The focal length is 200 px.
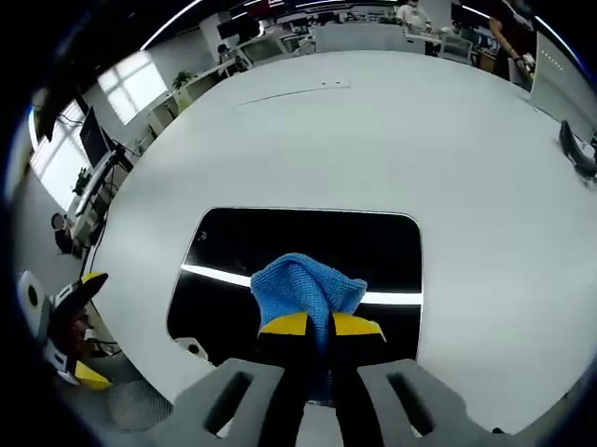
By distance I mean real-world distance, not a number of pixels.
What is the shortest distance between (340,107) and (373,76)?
0.667 feet

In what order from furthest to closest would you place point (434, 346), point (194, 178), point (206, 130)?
point (206, 130), point (194, 178), point (434, 346)

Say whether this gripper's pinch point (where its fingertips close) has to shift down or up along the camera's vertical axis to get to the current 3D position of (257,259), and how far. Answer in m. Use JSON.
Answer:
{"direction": "up", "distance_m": 0.027}

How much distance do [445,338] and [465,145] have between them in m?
0.25

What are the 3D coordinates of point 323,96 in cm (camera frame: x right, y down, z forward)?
(2.7, -25.6, 32.3)

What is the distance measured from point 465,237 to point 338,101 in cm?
29.8

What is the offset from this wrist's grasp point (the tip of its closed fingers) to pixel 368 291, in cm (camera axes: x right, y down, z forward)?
(3.2, -0.8, 0.4)

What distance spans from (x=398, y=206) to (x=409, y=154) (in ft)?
0.27

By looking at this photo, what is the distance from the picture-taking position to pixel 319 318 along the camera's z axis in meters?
0.10

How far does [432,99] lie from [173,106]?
522.8 centimetres

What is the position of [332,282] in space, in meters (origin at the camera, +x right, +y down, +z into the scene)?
(0.013, 0.030, 0.103)

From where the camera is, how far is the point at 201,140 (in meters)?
0.34

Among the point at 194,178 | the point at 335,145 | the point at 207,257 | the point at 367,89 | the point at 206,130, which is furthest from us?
the point at 206,130

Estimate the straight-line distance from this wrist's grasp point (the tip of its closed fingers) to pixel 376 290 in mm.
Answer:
39

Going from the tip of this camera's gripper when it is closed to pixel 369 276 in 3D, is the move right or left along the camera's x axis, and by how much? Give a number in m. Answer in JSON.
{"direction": "right", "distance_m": 0.034}

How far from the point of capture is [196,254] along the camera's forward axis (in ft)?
0.60

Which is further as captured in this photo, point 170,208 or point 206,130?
point 206,130

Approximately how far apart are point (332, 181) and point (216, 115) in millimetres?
406

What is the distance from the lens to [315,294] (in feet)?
0.34

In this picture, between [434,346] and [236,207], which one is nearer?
[434,346]

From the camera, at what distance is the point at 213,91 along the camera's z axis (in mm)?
661

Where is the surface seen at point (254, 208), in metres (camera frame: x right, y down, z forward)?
(-0.057, -0.019, 0.198)

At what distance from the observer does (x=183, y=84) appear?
106.10 inches

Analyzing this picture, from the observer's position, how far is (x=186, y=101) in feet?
9.02

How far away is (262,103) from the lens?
1.185ft

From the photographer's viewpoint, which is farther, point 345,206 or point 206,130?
point 206,130

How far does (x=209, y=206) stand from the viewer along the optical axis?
0.22 meters
